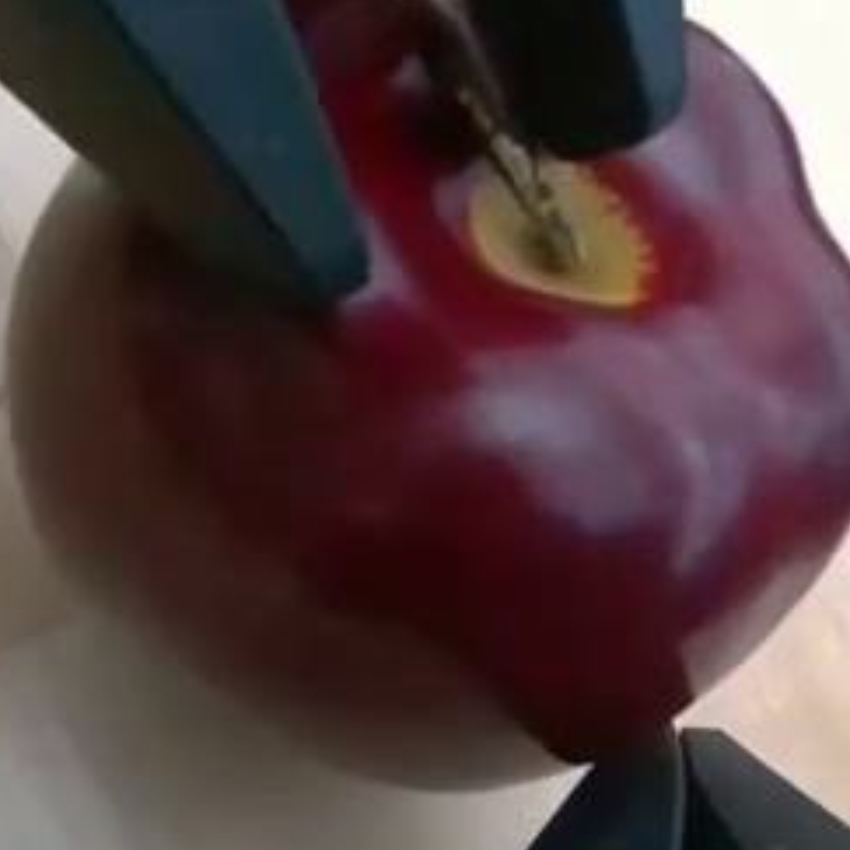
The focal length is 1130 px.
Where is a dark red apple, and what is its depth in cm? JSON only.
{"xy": [466, 501], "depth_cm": 7.5}
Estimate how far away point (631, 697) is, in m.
0.09
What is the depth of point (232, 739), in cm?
13.4
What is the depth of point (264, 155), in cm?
5.9
